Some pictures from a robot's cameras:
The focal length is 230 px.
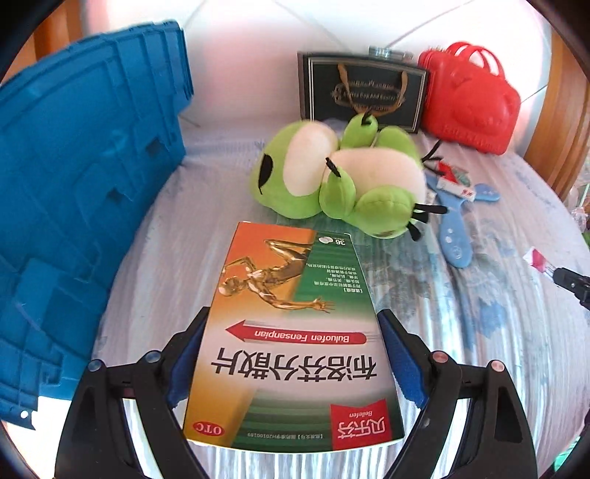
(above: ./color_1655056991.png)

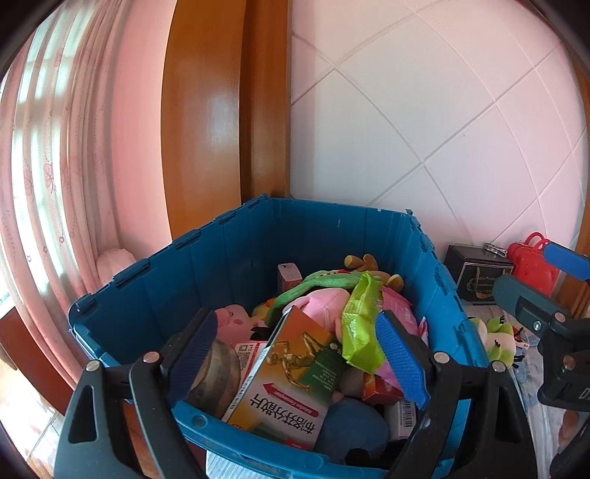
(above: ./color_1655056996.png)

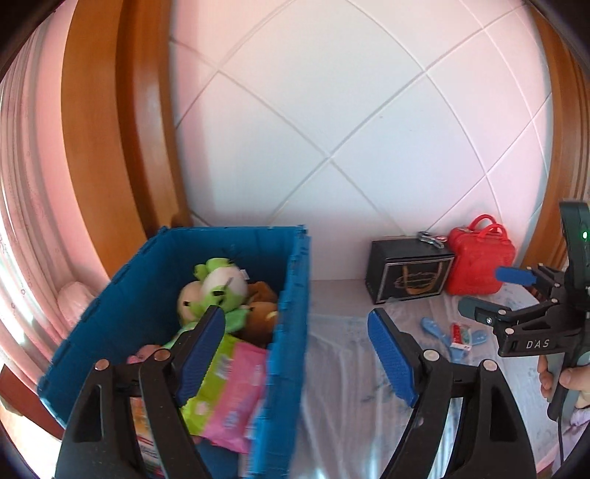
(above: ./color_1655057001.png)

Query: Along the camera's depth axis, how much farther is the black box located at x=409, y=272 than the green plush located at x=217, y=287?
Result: approximately 18.4 cm
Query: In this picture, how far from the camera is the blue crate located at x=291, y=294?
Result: approximately 33.1 cm
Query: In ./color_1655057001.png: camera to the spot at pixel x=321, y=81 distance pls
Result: approximately 45.9 cm
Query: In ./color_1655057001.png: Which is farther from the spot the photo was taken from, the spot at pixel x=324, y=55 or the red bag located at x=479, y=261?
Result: the red bag located at x=479, y=261
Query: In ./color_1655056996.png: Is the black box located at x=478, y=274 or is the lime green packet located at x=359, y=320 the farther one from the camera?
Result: the black box
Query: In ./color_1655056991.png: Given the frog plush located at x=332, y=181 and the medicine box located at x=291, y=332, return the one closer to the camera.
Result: the medicine box
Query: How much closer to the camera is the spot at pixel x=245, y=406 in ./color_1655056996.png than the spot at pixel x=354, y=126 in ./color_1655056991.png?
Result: 10.7 cm
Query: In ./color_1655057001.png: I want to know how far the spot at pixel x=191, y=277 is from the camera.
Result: approximately 61.1 cm
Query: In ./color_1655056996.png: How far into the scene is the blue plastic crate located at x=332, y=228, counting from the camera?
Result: approximately 58.6 cm
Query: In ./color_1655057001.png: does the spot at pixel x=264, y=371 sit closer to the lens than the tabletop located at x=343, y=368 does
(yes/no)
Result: yes
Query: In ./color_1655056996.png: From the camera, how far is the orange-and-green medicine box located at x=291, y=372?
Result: approximately 17.8 cm
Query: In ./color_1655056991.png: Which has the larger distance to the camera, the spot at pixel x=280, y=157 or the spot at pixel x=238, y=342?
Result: the spot at pixel x=280, y=157
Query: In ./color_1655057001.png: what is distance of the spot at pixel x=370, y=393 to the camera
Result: approximately 43.4 cm
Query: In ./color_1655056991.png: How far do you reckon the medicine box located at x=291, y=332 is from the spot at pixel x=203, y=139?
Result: approximately 51.0 cm
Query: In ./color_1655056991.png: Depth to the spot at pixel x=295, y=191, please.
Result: approximately 22.1 cm
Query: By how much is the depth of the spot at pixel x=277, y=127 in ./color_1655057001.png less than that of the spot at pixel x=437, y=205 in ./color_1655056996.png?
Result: 9.3 cm
